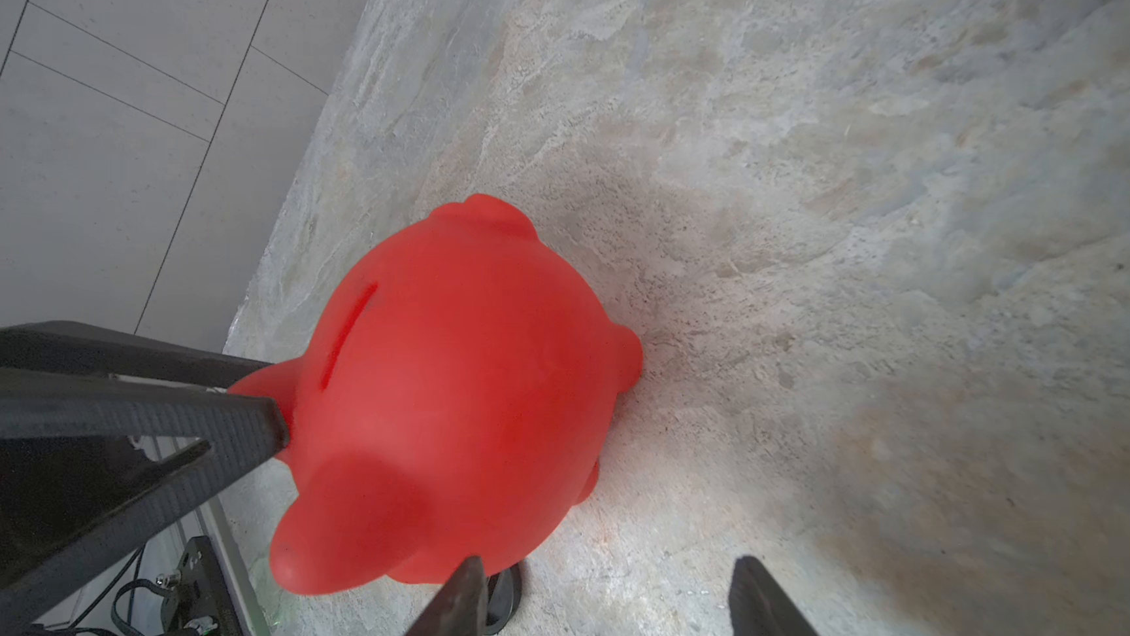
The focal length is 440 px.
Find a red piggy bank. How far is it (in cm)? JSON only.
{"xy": [446, 394], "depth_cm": 11.0}
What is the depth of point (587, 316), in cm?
13.7
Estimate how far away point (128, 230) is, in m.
0.431
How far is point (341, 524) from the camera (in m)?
0.104
